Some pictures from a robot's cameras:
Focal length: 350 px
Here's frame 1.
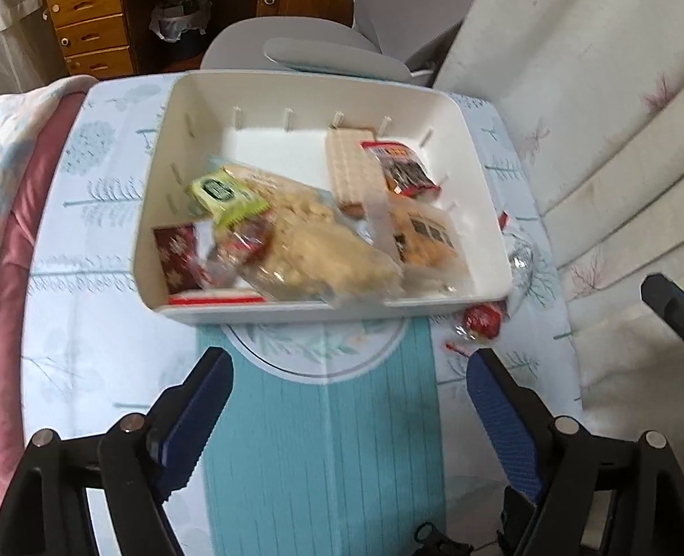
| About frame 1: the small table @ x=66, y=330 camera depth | 24.9 cm |
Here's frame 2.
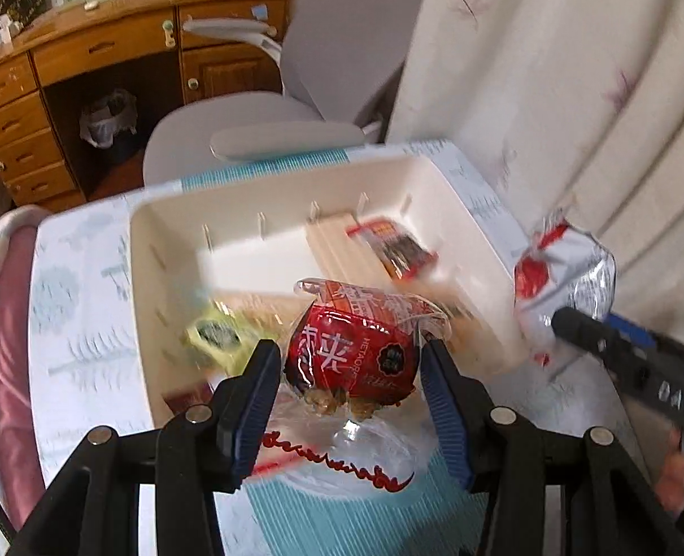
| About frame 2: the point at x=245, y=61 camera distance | 92.1 cm |
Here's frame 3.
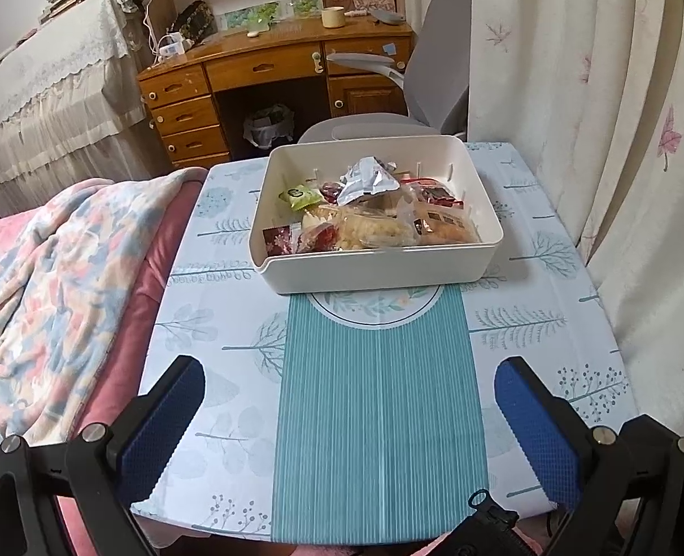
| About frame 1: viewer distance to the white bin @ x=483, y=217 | 31.5 cm |
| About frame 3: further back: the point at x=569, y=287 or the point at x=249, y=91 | the point at x=249, y=91 |
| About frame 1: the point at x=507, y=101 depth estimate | 47.6 cm |
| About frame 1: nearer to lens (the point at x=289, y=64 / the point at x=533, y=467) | the point at x=533, y=467 |
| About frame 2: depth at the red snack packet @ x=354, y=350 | 10.3 cm |
